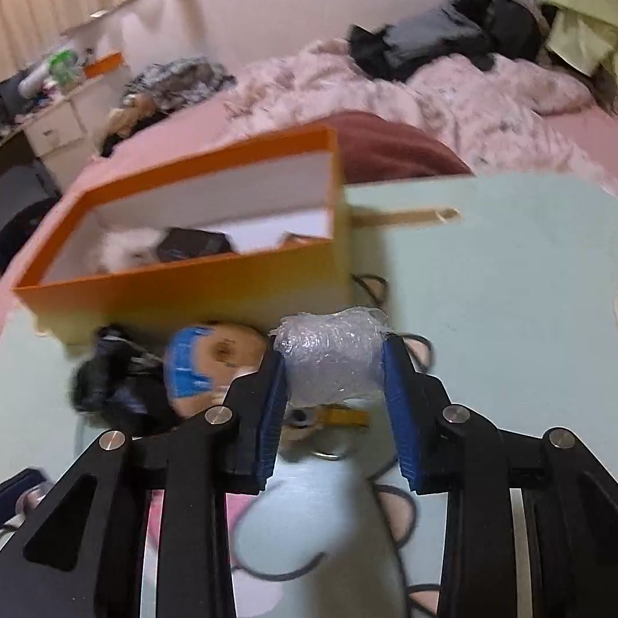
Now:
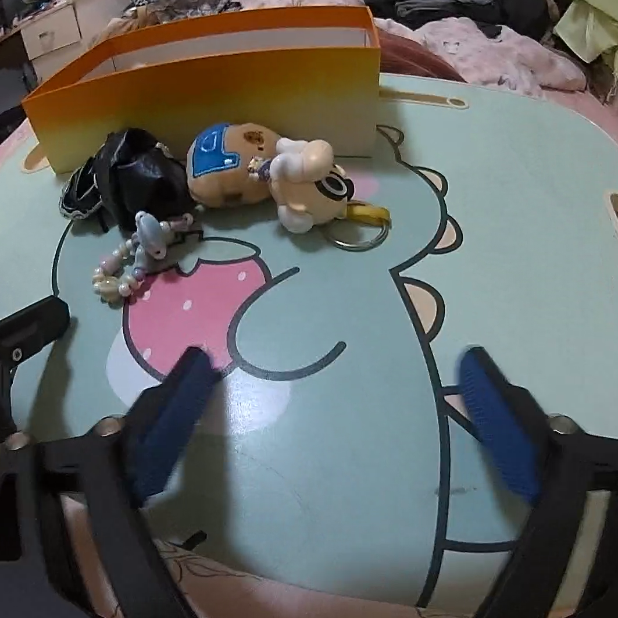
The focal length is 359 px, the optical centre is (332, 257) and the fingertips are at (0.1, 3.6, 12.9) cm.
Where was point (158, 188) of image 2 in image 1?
[144, 418]
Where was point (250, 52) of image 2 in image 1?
[215, 255]
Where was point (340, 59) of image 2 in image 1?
[295, 257]
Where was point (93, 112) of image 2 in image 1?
[78, 305]
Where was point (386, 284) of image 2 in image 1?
[362, 494]
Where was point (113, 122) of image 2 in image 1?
[99, 314]
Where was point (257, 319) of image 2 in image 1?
[252, 530]
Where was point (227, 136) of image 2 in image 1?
[199, 353]
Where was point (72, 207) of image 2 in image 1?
[79, 406]
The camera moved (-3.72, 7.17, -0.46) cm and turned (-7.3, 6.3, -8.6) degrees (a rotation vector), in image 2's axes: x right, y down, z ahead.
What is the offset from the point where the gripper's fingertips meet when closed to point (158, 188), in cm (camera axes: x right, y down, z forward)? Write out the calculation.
Match in image 1: (144, 418)
Lens distortion: too large to triangulate
Estimated depth ~ 13.7 cm
Right of the camera ~ -7.3 cm
Down from the camera ~ -2.9 cm
Offset = (right, down, depth) - fingertips = (-7.3, -2.9, 13.7) - (0.1, 3.6, 12.9) = (-7.4, -6.5, 0.8) cm
Between the fingers? no
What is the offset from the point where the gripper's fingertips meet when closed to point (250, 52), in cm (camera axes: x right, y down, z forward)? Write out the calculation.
Match in image 1: (215, 255)
Lens distortion: too large to triangulate
Estimated depth ~ 15.0 cm
Right of the camera ~ -3.9 cm
Down from the camera ~ -9.9 cm
Offset = (right, down, depth) - fingertips = (-3.9, -9.9, 15.0) - (0.1, 3.6, 12.9) = (-4.0, -13.5, 2.1) cm
Between the fingers? no
